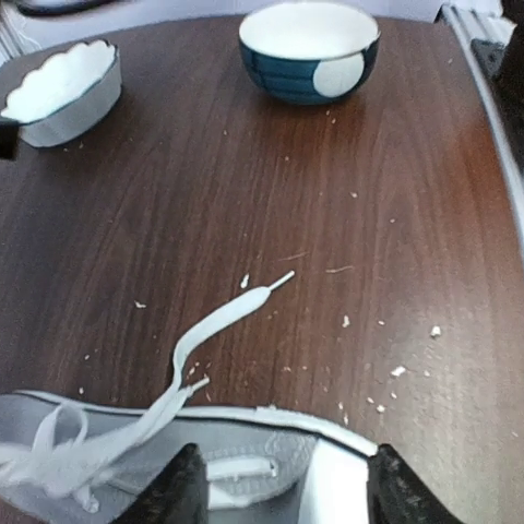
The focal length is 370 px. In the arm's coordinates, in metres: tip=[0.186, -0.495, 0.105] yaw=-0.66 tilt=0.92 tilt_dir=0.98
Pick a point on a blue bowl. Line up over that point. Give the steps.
Blue bowl: at (316, 68)
Where the gripper would land: (298, 460)
Gap right in the image: about 0.016 m
Gap up in the image: about 0.235 m
Image right, in the arm's axes = (cos(yaw), sin(yaw)) = (cos(-0.66), sin(-0.66)) = (0.790, -0.613)
Image up, in the arm's axes = (-sin(yaw), cos(yaw)) = (0.613, 0.790)
Move = gap right * image right + gap up * image up = 0.016 * (0.790, -0.613) + 0.235 * (0.613, 0.790) = (0.157, 0.176) m
New position = tip + move = (0.186, -0.495) + (0.157, 0.176) = (0.343, -0.319) m
Distance to move = sqrt(0.157^2 + 0.176^2) = 0.236 m
Lined up before moving (within 0.02 m)? 0.236 >= 0.02, so no
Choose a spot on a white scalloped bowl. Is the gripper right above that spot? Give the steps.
White scalloped bowl: at (67, 93)
Where the gripper would land: (298, 460)
Gap right in the image: about -0.256 m
Gap up in the image: about 0.336 m
Image right, in the arm's axes = (cos(yaw), sin(yaw)) = (cos(-0.66), sin(-0.66)) = (0.790, -0.613)
Image up, in the arm's axes = (-sin(yaw), cos(yaw)) = (0.613, 0.790)
Move = gap right * image right + gap up * image up = -0.256 * (0.790, -0.613) + 0.336 * (0.613, 0.790) = (0.004, 0.422) m
New position = tip + move = (0.186, -0.495) + (0.004, 0.422) = (0.190, -0.073) m
Distance to move = sqrt(0.004^2 + 0.422^2) = 0.422 m
Lined up (within 0.02 m)? 0.422 >= 0.02, so no
